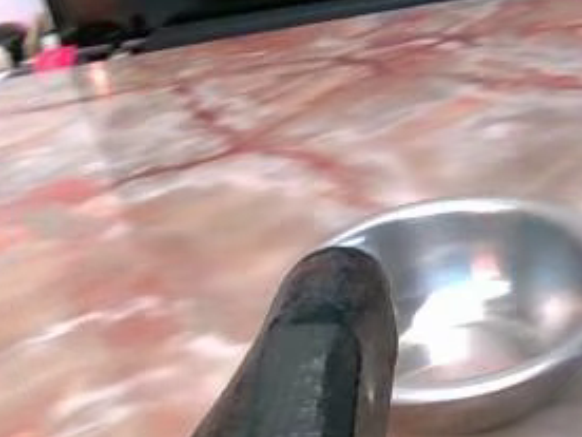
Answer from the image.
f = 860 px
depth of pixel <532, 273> 32.0 cm
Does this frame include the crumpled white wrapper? No
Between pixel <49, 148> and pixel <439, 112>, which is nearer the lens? Pixel <439, 112>
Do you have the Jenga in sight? No
